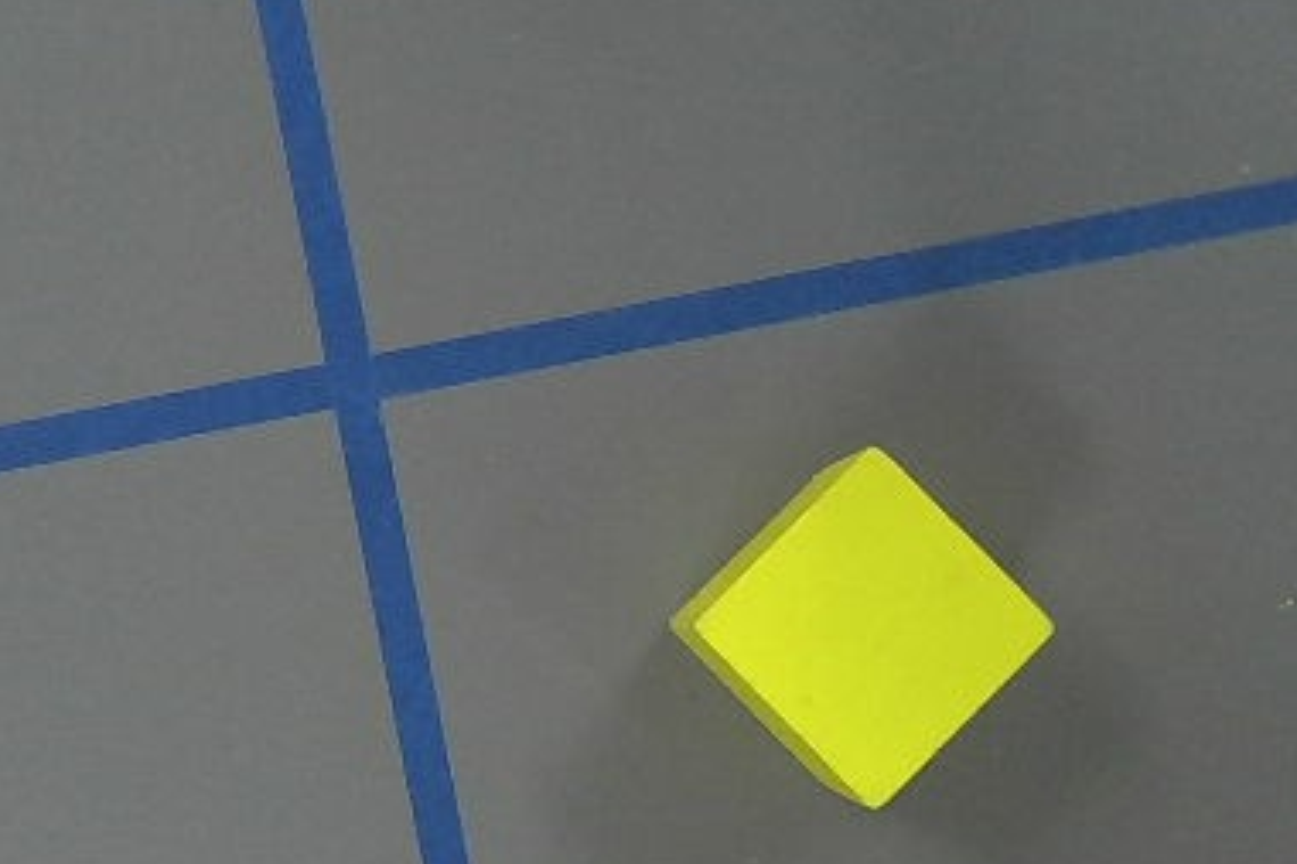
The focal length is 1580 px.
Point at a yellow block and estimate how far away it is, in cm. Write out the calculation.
Location: (865, 626)
Edges: (766, 526), (961, 727)
Size in the image = sqrt((961 - 766)**2 + (727 - 526)**2) = 280 px
Physical size ~ 5.2 cm
Distance = focal length * physical size / size in the image = 1580 * 5.2 / 280 = 29.3 cm
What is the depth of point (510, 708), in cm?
34.5
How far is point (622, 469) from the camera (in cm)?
34.5
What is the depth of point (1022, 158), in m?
0.345
